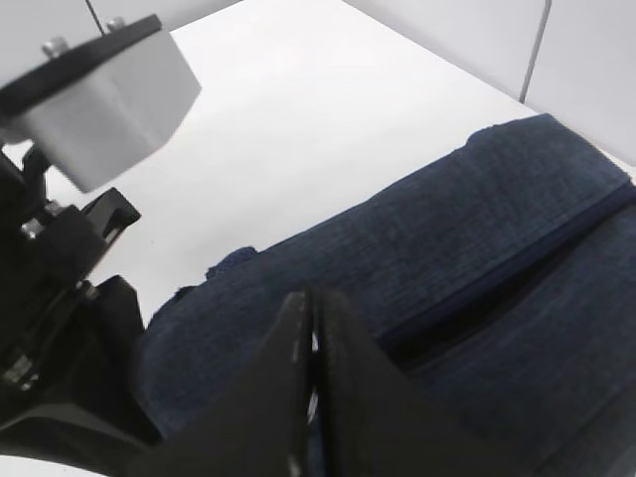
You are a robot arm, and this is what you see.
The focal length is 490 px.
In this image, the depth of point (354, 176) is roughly 18.0 inches.
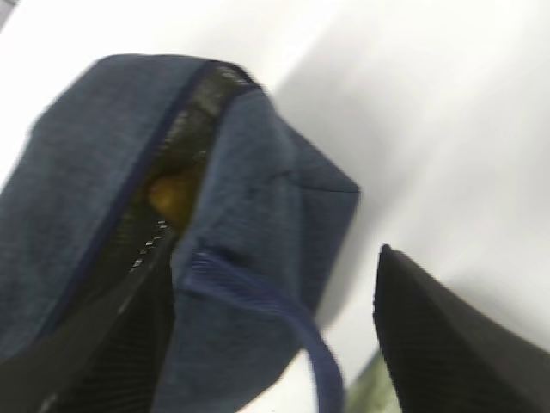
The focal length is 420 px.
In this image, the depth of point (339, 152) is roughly 13.2 inches.
